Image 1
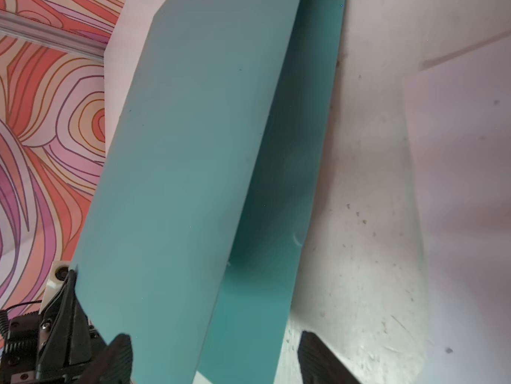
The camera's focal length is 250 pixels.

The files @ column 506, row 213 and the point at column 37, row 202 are thirty inches apart.
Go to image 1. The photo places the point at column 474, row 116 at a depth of five inches.
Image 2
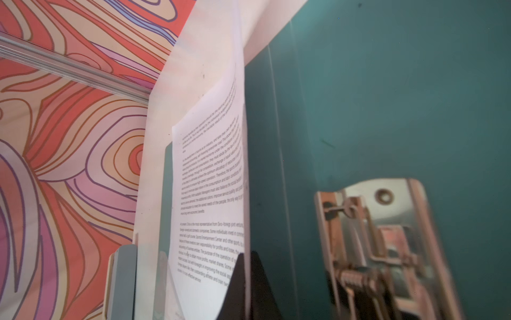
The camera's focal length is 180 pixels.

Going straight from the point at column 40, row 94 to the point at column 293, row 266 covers twenty-five inches.
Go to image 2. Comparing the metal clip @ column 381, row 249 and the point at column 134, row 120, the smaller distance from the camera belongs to the metal clip @ column 381, row 249.
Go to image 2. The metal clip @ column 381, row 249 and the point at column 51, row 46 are twenty-six inches apart.
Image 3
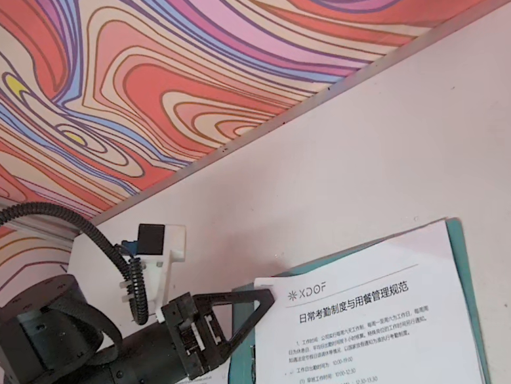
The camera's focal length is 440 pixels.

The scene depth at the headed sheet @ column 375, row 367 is fourteen inches.
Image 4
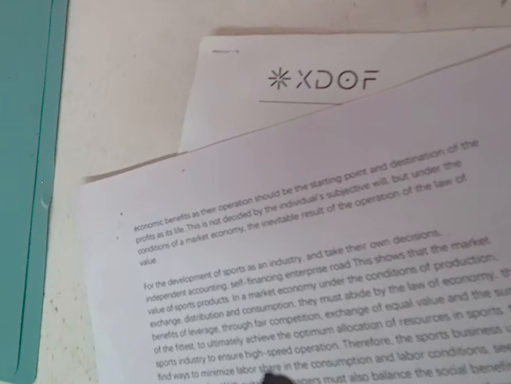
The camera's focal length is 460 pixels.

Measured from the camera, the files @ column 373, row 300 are eight inches away.
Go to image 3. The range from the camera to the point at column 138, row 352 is sixteen inches.
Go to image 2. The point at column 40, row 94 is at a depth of sixteen inches.
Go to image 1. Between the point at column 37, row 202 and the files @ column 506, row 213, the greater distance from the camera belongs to the point at column 37, row 202.
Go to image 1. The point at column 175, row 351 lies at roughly four inches from the camera.
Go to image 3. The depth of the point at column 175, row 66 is twenty-three inches.
